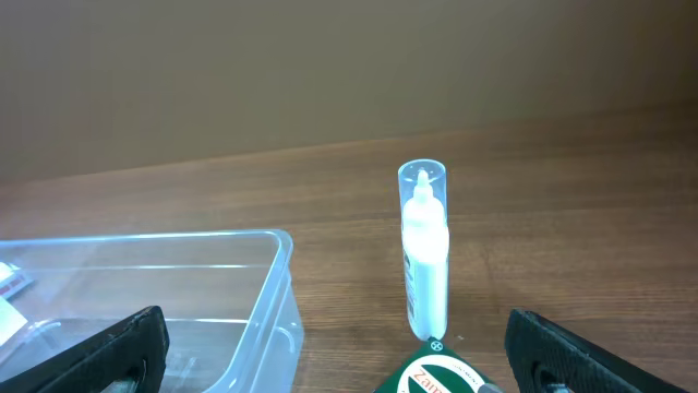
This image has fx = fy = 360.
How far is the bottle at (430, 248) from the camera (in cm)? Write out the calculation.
True span ~ 2.7 cm
Endpoints: (404, 250), (448, 248)
Span in the image = sqrt((448 - 404)**2 + (250 - 248)**2) = 44 px
Distance = focal length * true span / span in the image = 360 * 2.7 / 44 = 22.1 cm
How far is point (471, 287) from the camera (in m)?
0.31
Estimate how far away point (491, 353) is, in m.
0.26
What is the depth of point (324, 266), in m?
0.36
